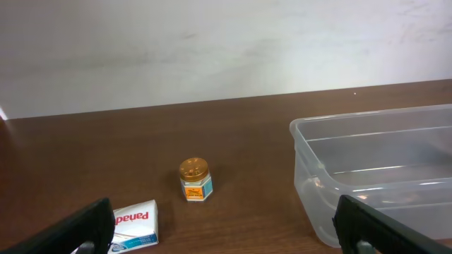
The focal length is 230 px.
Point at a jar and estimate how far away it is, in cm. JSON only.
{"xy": [193, 168], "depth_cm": 29.8}
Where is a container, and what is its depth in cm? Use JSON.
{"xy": [374, 155], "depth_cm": 32.5}
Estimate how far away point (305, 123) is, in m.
0.289
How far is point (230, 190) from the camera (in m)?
0.331
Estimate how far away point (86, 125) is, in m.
0.546
